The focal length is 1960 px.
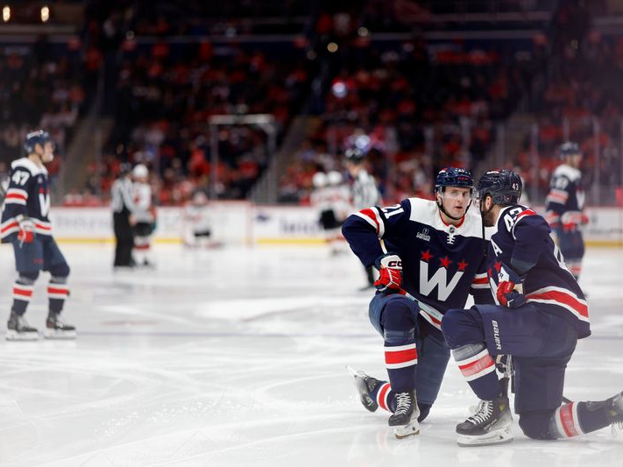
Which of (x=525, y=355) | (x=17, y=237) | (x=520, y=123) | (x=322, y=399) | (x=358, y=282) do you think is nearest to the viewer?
(x=525, y=355)

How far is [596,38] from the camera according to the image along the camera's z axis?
4336 centimetres

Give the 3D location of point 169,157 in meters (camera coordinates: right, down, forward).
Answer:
(-2.82, -1.51, 39.02)

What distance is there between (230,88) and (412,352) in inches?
1475

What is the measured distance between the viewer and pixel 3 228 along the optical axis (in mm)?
12717

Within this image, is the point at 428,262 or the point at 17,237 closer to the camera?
the point at 428,262

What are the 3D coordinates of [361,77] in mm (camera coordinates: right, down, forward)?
(1136, -3548, 44649)

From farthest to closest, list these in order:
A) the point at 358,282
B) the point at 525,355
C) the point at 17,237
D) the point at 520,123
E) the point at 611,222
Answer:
the point at 520,123, the point at 611,222, the point at 358,282, the point at 17,237, the point at 525,355

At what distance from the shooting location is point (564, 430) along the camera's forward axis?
7556 millimetres

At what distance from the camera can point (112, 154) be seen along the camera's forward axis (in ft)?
124

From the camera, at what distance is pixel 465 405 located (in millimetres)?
9089

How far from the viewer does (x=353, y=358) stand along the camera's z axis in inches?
463

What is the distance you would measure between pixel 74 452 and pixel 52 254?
5904 millimetres

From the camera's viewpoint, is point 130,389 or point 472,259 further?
point 130,389

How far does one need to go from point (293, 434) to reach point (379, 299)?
652mm

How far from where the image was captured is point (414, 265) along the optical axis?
8.21 meters

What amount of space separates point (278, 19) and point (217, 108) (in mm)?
3990

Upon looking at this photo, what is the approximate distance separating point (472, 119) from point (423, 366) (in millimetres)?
33328

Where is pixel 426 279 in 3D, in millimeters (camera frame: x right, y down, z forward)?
(480, 194, 8208)

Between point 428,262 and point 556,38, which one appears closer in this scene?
point 428,262

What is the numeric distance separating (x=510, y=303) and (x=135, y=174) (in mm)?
19270

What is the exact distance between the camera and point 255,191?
3641 cm

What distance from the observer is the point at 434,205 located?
8200 mm
